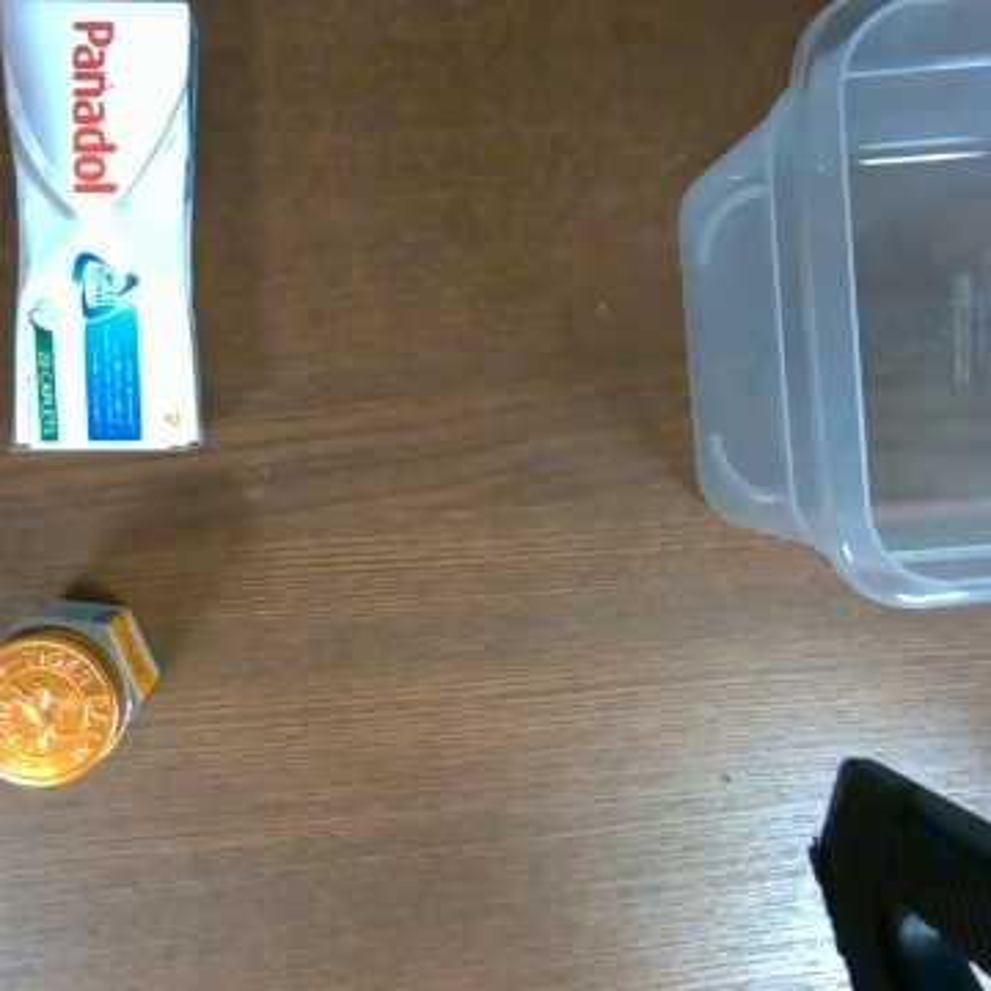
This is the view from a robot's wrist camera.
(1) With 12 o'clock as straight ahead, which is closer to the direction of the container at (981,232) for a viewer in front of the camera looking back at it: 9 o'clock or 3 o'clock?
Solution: 9 o'clock
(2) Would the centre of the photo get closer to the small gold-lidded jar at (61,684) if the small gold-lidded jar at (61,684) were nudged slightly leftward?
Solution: no
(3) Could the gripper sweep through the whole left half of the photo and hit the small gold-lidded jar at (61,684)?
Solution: yes
